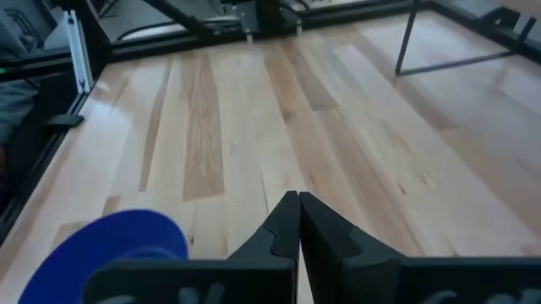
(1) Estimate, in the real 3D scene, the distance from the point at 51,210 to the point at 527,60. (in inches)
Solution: 27.3 in
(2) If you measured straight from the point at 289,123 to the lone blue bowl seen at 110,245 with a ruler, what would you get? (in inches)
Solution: 9.7 in
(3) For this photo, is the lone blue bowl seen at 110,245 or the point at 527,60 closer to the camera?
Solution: The lone blue bowl seen at 110,245
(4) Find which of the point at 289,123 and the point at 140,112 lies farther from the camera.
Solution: The point at 140,112
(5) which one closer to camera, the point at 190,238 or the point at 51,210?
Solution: The point at 190,238
